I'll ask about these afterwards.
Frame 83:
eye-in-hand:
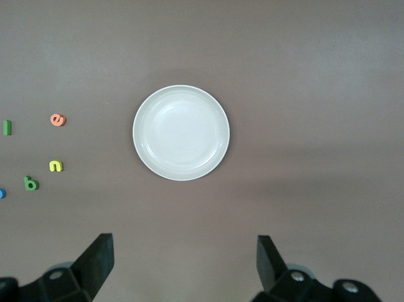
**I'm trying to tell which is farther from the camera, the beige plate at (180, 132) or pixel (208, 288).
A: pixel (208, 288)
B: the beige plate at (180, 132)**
A

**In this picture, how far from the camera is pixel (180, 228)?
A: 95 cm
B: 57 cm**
B

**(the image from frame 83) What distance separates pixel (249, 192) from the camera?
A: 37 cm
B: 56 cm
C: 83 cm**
B

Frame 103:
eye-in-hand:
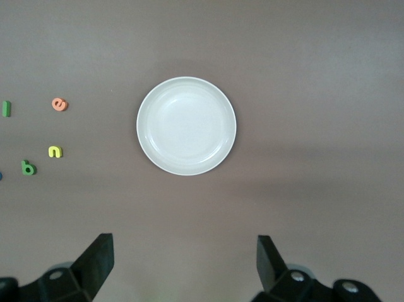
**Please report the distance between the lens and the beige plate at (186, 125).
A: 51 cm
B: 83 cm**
A

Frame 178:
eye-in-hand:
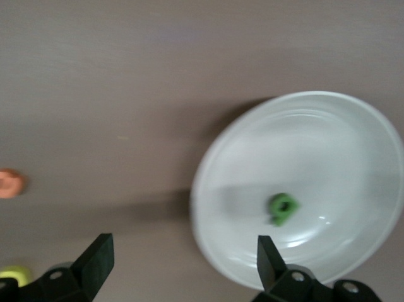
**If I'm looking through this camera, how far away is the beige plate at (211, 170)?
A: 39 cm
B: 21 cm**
B

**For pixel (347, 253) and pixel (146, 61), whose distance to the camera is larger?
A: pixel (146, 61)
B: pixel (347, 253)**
B

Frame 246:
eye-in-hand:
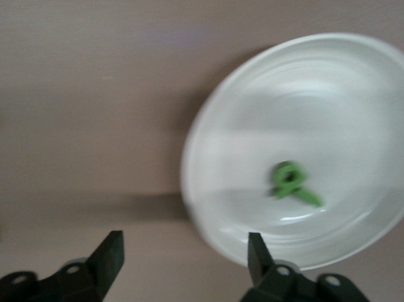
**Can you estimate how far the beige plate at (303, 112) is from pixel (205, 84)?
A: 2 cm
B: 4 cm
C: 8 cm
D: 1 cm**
C

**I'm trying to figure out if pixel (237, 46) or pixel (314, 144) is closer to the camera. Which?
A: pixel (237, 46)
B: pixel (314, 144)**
A

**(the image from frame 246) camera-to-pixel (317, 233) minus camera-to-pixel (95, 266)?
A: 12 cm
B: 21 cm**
A

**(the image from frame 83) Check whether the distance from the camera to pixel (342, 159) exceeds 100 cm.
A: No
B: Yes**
A

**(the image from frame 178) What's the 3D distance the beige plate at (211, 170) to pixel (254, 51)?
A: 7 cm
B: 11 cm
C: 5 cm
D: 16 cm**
B

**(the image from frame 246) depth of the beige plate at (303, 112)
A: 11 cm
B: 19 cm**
B

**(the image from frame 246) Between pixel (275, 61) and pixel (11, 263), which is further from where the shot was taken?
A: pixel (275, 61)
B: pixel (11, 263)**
B

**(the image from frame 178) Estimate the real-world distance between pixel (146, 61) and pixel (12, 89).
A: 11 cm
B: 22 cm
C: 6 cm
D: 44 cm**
A

